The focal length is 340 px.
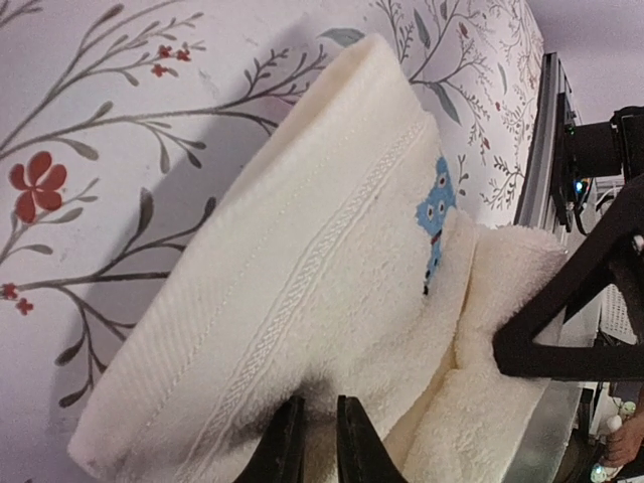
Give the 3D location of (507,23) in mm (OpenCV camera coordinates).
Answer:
(179, -203, 249)

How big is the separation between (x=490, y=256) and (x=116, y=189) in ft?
0.43

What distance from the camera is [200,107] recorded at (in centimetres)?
8.4

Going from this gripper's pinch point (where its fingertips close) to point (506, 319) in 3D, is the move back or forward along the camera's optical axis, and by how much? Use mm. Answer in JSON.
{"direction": "forward", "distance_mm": 20}

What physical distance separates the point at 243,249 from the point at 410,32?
139 mm

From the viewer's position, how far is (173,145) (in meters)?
0.08

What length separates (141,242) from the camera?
7.5 centimetres

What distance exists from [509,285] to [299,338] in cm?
8.6

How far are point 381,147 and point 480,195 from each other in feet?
0.36

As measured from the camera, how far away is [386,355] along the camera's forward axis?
0.340 feet

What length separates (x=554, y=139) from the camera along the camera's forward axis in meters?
0.30

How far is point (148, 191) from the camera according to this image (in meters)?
0.08

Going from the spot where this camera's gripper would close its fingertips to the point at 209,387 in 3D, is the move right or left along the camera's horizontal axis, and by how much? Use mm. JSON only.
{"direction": "left", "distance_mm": 25}

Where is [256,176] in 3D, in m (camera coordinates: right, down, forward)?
(-0.014, -0.013, 0.074)

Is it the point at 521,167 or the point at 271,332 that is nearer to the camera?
the point at 271,332

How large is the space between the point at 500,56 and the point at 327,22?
0.616 feet

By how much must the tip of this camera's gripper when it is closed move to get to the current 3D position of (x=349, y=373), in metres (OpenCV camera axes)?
(0.009, -0.012, 0.001)

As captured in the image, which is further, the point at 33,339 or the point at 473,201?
the point at 473,201

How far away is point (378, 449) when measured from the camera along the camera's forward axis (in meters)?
0.06

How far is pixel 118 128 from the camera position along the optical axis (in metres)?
0.07

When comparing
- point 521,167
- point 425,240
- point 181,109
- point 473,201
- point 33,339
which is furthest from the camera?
point 521,167

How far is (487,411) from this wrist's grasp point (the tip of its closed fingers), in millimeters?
60

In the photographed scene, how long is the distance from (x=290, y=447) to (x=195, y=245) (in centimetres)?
4.9

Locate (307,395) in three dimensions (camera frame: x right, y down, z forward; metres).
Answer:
(-0.003, 0.042, 0.085)

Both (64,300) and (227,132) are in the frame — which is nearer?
(64,300)

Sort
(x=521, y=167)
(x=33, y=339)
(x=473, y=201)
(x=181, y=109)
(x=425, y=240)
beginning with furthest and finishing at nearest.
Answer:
(x=521, y=167) → (x=473, y=201) → (x=425, y=240) → (x=181, y=109) → (x=33, y=339)

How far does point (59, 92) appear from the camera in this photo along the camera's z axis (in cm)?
6.1
